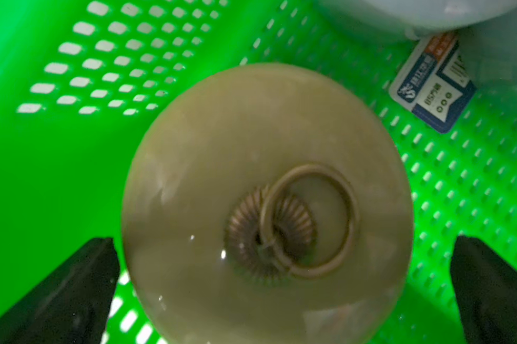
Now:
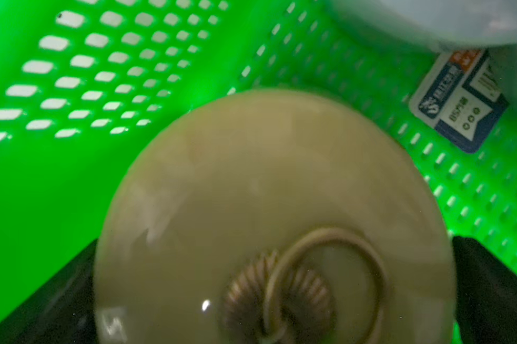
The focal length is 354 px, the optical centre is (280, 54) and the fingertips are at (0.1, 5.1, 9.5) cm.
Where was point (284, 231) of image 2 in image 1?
[275, 168]
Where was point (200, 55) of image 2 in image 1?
[202, 47]
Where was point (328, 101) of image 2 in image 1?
[313, 73]
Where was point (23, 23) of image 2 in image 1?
[61, 10]
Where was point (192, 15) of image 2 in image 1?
[196, 9]
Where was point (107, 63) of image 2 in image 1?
[124, 49]
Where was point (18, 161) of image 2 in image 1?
[49, 132]
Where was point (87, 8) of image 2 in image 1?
[111, 0]
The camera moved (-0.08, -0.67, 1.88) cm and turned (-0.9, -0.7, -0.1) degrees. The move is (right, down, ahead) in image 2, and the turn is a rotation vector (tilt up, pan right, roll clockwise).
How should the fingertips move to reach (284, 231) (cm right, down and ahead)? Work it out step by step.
Same point in image 1: (275, 168)
Lens distortion: small
Without the rotation = (275, 168) rotated by (0.9, 0.7, 0.1) degrees = (279, 162)
Disparity in y = 162 - 231 = -69 px
Pixels from centre = 162 - 54 = 108 px
Depth = (focal length * move down - pixels from centre * move ahead) / disparity = (354 * (-0.67) - 108 * 1.88) / (-69) = (-237.18 - 203.04) / (-69) = -440.22 / (-69) = 6.4 cm
Right of the camera: about 0.1 cm
Down from the camera: about 3.0 cm
From the fingertips = (right, down, depth) - fingertips = (0.1, 3.0, 6.4) - (0.1, 5.1, 9.5) = (0.0, -2.1, -3.1) cm
Would closing now pinch that exact spot? no
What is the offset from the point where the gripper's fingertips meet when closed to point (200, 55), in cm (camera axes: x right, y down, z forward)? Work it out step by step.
Same point in image 1: (202, 47)
Lens distortion: small
Without the rotation = (202, 47) rotated by (0.9, 0.7, 0.1) degrees = (207, 41)
Disparity in y = 41 - 55 = -14 px
Pixels from centre = 41 - 54 = -13 px
Depth = (focal length * move down - pixels from centre * move ahead) / disparity = (354 * (-0.67) - (-13) * 1.88) / (-14) = (-237.18 - (-24.44)) / (-14) = -212.74 / (-14) = 15.2 cm
Right of the camera = (x - centre x) * depth / focal length = (200 - 280) * 15.2 / 354 = -3.4 cm
Down from the camera = (y - centre y) * depth / focal length = (55 - 54) * 15.2 / 354 = 0.0 cm
From the fingertips = (right, down, depth) - fingertips = (-3.4, 0.0, 15.2) - (0.1, 5.1, 9.5) = (-3.5, -5.1, 5.7) cm
Would closing now pinch that exact spot? no
